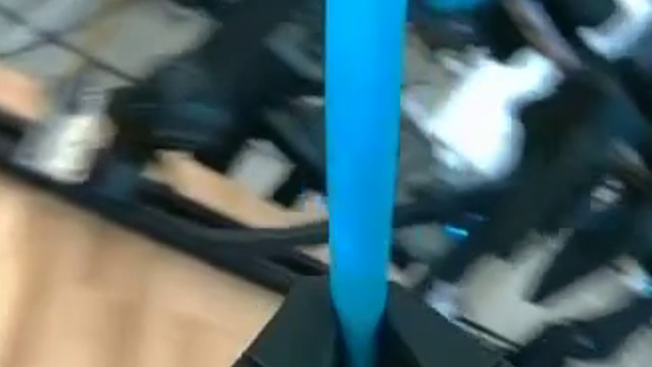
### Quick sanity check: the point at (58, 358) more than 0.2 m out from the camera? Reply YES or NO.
YES

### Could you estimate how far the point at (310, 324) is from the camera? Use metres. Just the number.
0.086

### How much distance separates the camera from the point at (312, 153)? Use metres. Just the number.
0.887

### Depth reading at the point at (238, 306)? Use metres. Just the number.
0.632

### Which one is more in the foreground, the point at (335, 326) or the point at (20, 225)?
point at (335, 326)

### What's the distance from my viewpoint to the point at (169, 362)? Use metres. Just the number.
0.518

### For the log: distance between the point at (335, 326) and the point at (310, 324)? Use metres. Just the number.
0.004

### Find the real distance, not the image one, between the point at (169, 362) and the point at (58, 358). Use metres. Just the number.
0.095

